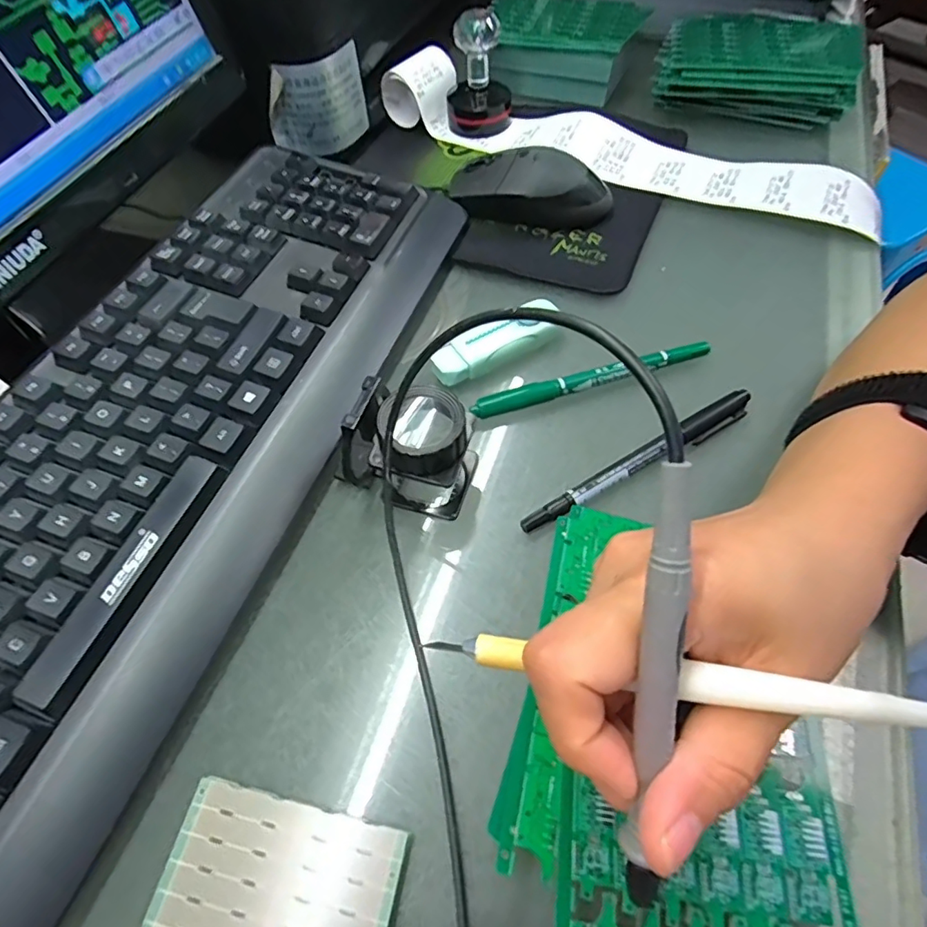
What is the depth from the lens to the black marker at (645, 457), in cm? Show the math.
Opposite edges: (523, 532), (750, 395)
True span parallel to the image plane ≈ 13.2 cm
Apparent span = √((750 − 523)² + (532 − 395)²) = 265 px
Focal length ≈ 540 px
Distance = focal length × true span ÷ apparent span = 540 × 13.2 ÷ 265 = 26.9 cm
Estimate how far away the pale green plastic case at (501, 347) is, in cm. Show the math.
Opposite edges: (433, 372), (558, 309)
True span parallel to the image plane ≈ 8.1 cm
Apparent span = √((558 − 433)² + (372 − 309)²) = 140 px
Distance = focal length × true span ÷ apparent span = 540 × 8.1 ÷ 140 = 31.2 cm
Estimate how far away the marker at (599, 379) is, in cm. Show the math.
Opposite edges: (471, 410), (710, 345)
True span parallel to the image plane ≈ 13.8 cm
Apparent span = √((710 − 471)² + (410 − 345)²) = 248 px
Distance = focal length × true span ÷ apparent span = 540 × 13.8 ÷ 248 = 30.0 cm
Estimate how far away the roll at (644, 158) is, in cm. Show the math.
Opposite edges: (382, 76), (882, 228)
True span parallel to the image plane ≈ 39.4 cm
Apparent span = √((882 − 382)² + (228 − 76)²) = 523 px
Distance = focal length × true span ÷ apparent span = 540 × 39.4 ÷ 523 = 40.7 cm
